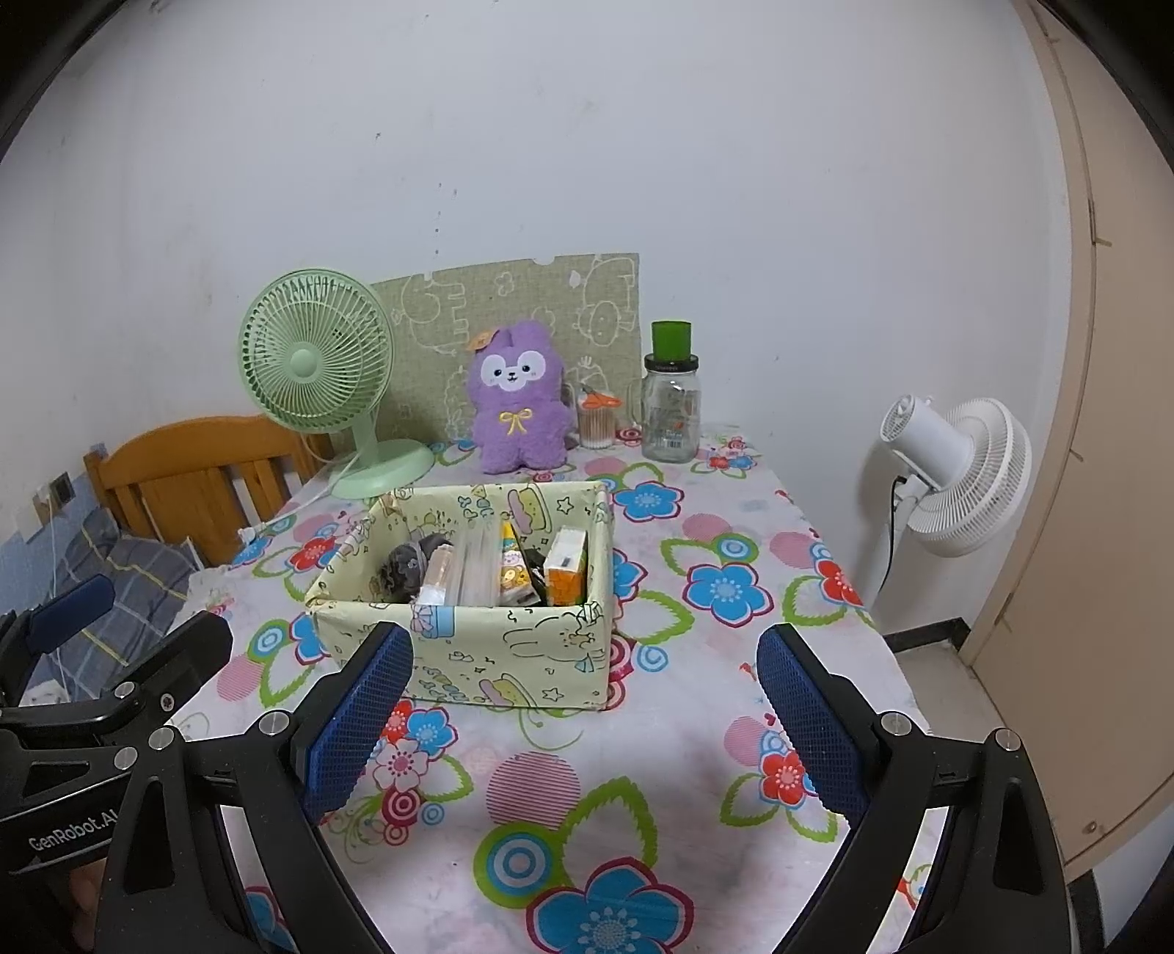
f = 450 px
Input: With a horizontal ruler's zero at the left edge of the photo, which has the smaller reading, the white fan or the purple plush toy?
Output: the purple plush toy
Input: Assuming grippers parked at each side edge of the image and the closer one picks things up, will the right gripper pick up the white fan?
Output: yes
